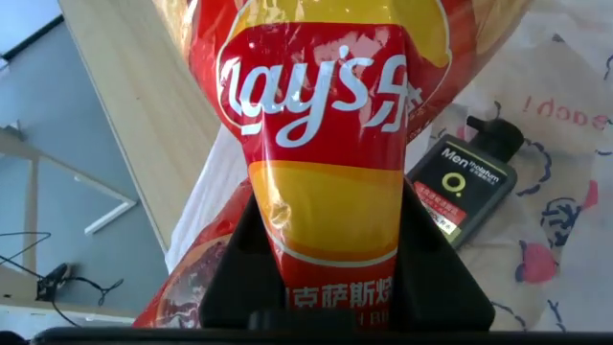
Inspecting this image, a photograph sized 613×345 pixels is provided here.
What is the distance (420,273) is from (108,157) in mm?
1986

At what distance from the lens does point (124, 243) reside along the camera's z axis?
1.45m

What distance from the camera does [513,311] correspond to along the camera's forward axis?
208 millimetres

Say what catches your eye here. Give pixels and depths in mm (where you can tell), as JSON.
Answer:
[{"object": "dark bottle", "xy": [463, 187], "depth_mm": 231}, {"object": "chip bag", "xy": [321, 144]}, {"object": "shopping bag", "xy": [565, 114]}]

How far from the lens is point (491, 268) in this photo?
0.748 ft

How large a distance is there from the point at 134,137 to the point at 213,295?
42.1cm

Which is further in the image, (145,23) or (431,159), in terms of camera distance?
(145,23)

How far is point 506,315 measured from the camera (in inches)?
8.20

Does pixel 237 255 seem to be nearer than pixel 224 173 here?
Yes

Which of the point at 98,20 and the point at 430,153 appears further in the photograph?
the point at 98,20

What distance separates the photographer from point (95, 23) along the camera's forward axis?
0.64m

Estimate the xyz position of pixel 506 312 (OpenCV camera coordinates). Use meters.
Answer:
(0.139, 0.096, 0.209)

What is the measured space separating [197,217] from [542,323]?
0.23m

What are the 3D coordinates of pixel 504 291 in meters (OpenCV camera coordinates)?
(0.144, 0.085, 0.218)

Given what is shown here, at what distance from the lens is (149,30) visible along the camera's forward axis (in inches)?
22.04

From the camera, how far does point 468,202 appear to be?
0.22m

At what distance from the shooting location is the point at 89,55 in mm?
575

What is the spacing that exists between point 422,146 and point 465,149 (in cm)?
3.8
